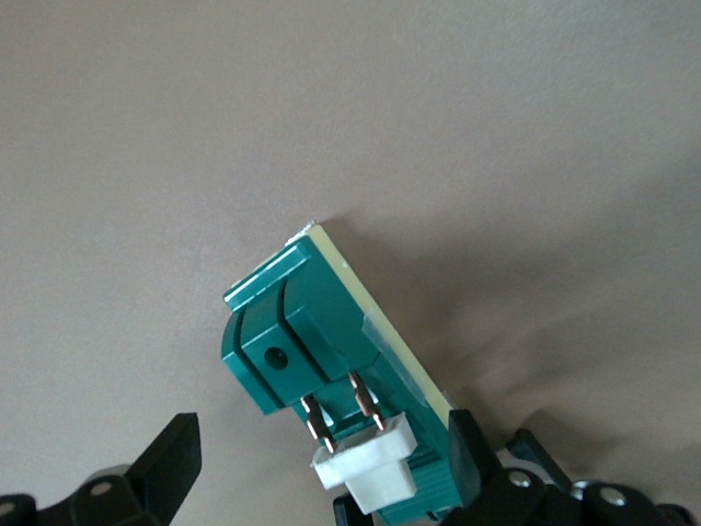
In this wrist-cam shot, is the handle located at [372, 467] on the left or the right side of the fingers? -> Right.
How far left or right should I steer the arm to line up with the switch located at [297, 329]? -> Left: 0.007 metres.
